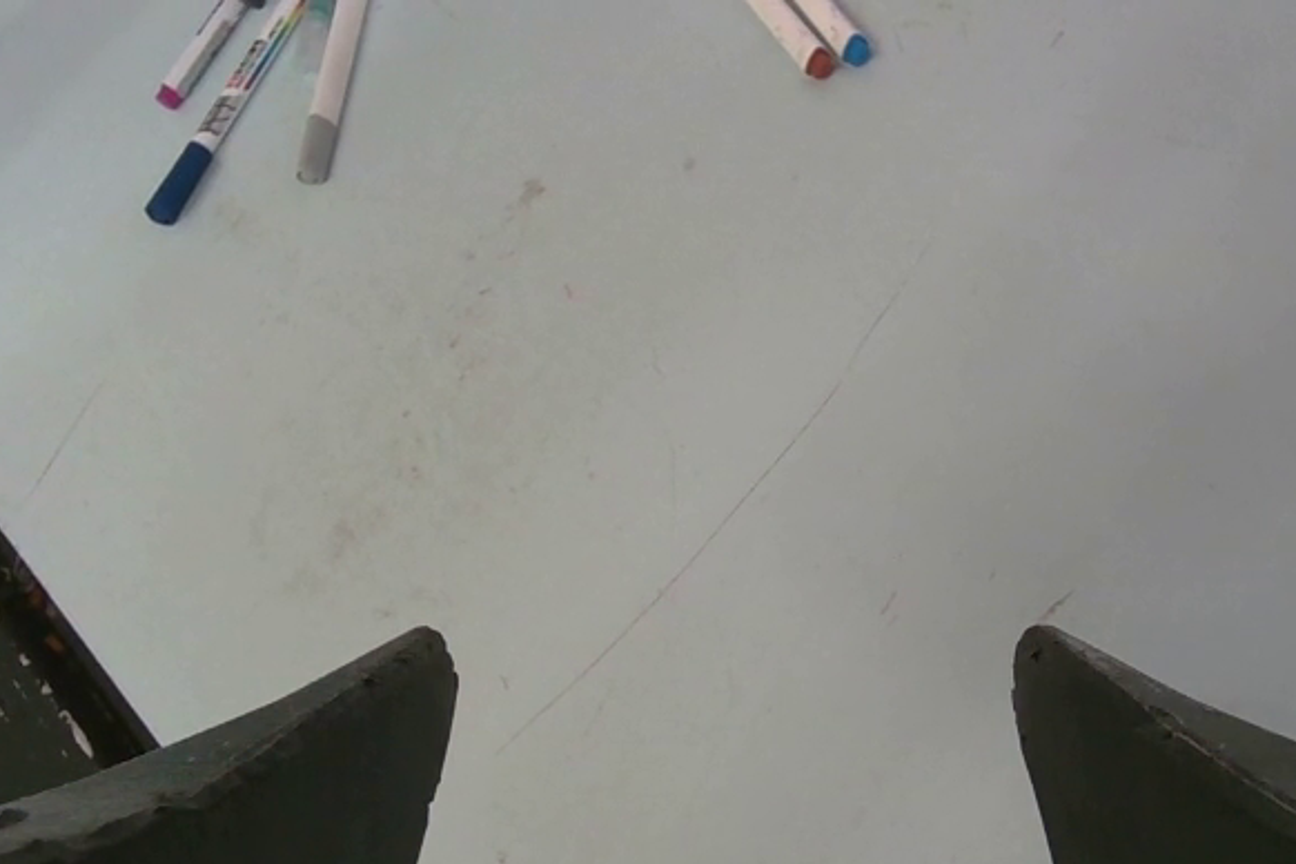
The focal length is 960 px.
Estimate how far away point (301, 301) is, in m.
0.423
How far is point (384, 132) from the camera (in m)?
0.445
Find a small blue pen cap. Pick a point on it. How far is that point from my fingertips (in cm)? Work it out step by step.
Where the fingertips would meet: at (726, 651), depth ~ 14.9 cm
Small blue pen cap: at (183, 179), depth ~ 44.4 cm
Ahead = object depth - fingertip depth = 44.4 - 14.9 = 29.5 cm
Right of the fingertips ~ -25.6 cm
Down from the fingertips ~ -18.5 cm
Total distance = sqrt(ahead**2 + right**2 + down**2) = sqrt(29.5**2 + (-25.6)**2 + (-18.5)**2) = 43.2 cm
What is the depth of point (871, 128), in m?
0.406
